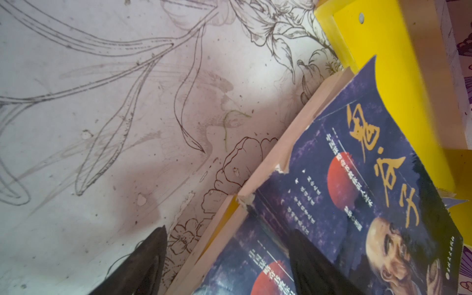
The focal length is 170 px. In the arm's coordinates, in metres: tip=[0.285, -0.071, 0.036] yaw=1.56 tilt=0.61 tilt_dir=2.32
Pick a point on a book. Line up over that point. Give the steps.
Book: at (341, 184)
Going straight down, the gripper lands at: (207, 217)
Error right in the image ≈ 0.087 m
Error up in the image ≈ 0.022 m
Image right, in the arm's axes = (cos(yaw), sin(yaw)) = (cos(1.56), sin(1.56)) = (0.011, 1.000)
Image up, in the arm's axes = (-sin(yaw), cos(yaw)) = (-1.000, 0.011)
Move = error right × image right + error up × image up = 0.087 × (0.011, 1.000) + 0.022 × (-1.000, 0.011) = (-0.021, 0.087) m
Target = tip + move = (0.285, -0.071) + (-0.021, 0.087) = (0.264, 0.016) m
Distance to move = √((-0.021)² + 0.087²) = 0.089 m
Already lined up (within 0.02 m)? 0.089 ≥ 0.02, so no
